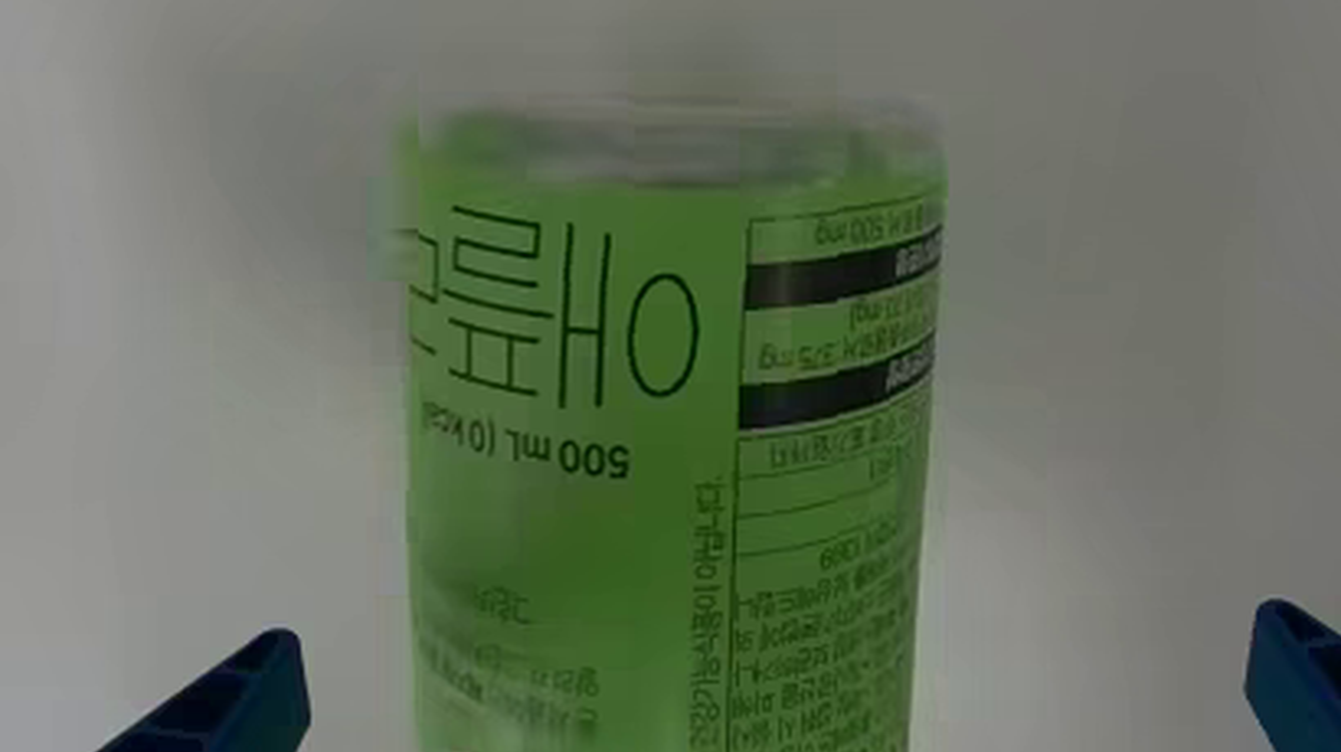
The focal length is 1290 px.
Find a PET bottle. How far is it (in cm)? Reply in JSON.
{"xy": [655, 707], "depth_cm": 13.3}
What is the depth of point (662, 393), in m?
0.126
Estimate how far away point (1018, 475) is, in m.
0.191
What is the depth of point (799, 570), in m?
0.134
